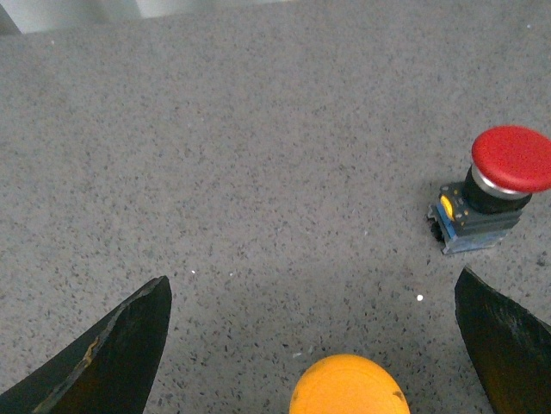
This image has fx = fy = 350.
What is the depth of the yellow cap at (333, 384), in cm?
10.5
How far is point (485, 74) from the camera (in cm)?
29.6
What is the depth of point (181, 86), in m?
0.32
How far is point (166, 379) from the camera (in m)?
0.18
